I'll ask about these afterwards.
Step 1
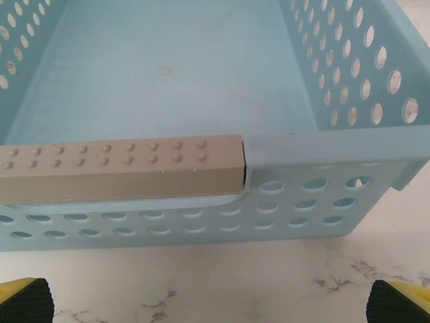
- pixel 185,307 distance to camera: 0.142 m
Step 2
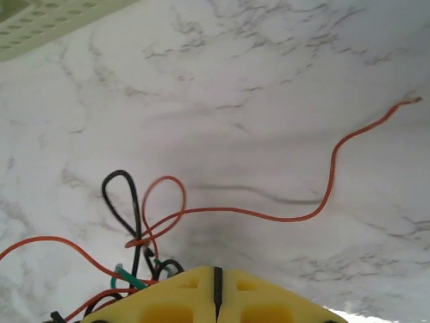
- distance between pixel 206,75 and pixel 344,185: 0.095 m
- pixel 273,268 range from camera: 0.179 m
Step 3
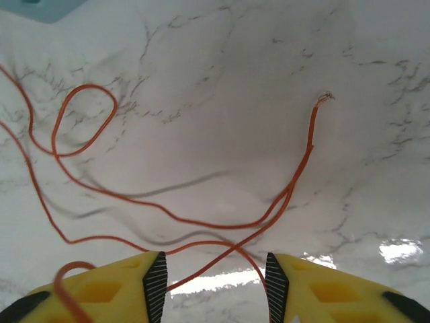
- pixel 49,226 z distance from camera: 0.172 m
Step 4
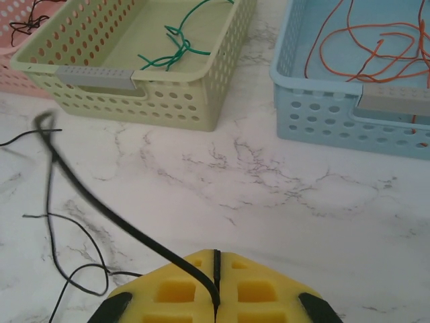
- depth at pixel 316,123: 0.226 m
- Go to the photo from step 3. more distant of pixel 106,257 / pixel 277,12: Pixel 106,257
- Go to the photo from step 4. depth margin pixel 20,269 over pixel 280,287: 0.165 m
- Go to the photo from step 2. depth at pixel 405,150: 0.143 m
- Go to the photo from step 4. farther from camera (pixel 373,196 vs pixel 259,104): Pixel 259,104
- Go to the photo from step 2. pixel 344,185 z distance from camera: 0.157 m
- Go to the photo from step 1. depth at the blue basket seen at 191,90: 0.223 m
